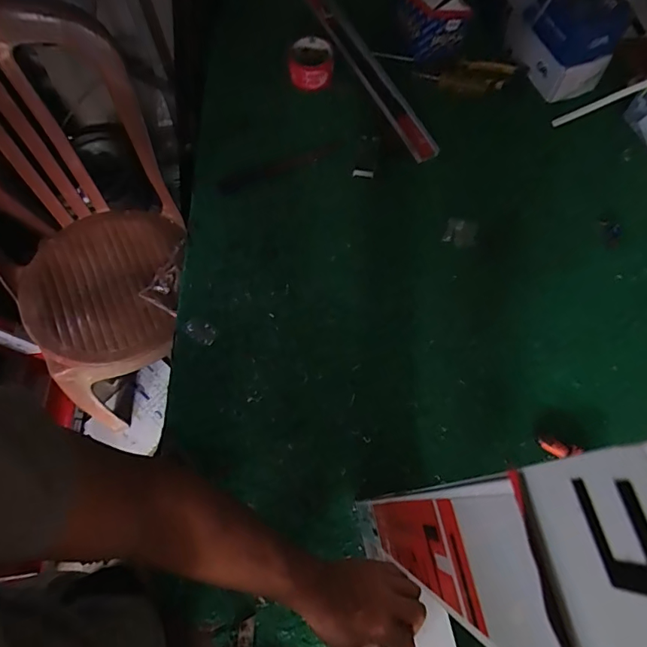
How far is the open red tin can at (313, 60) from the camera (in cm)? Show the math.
Edge pixels: (310, 35), (310, 91)
Actual size ≈ 10.4 cm
Apparent size = 91 − 35 = 56 px
Focal length ≈ 460 px
Distance from the camera = focal length × actual size / apparent size = 460 × 10.4 / 56 = 85.4 cm
